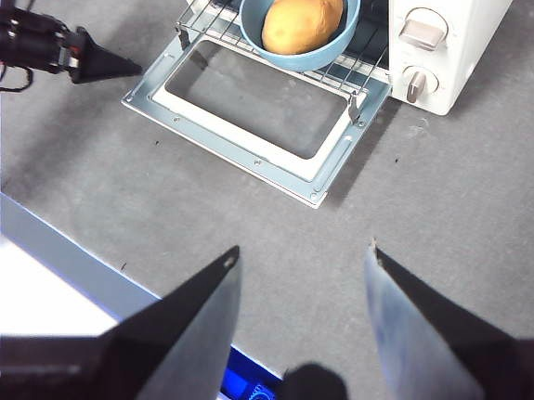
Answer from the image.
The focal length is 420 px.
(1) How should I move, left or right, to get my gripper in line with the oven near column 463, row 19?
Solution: right
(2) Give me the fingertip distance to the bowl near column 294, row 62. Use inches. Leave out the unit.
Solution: 11.9
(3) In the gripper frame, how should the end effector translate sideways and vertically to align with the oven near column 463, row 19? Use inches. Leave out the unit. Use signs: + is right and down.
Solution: [4.9, -2.7]
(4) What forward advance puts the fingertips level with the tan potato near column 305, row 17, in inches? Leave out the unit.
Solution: 12.7
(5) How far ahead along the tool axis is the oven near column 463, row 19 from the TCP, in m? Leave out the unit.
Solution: 0.232
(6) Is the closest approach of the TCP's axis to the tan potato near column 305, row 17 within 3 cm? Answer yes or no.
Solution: no
